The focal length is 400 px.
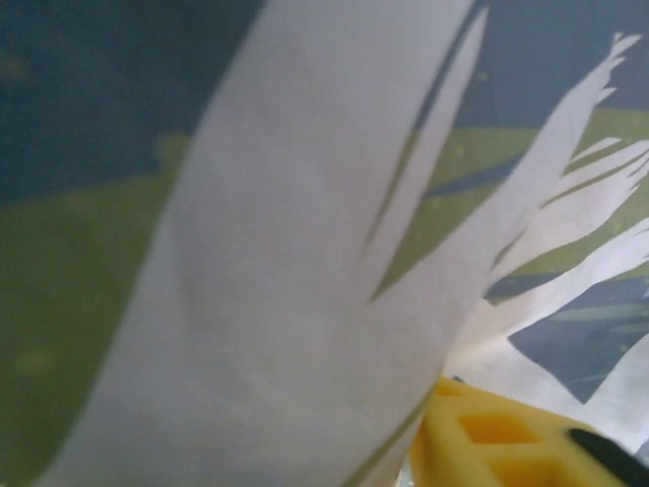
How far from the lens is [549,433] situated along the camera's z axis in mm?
62

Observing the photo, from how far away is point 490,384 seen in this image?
4.14 inches

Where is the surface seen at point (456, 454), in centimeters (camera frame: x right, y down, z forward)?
(2.0, 3.1, 5.9)

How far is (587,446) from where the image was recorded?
0.192ft

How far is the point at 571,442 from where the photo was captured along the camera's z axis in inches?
2.33

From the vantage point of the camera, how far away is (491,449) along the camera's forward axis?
5.8cm

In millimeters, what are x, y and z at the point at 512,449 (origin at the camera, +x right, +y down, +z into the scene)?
(28, 31, 58)

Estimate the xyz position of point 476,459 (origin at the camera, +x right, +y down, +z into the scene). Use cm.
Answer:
(2.1, 3.1, 5.6)

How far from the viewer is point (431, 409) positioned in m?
0.071

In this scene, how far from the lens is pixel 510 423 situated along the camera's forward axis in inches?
2.74

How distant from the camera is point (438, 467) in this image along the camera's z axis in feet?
0.213

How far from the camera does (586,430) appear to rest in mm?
63
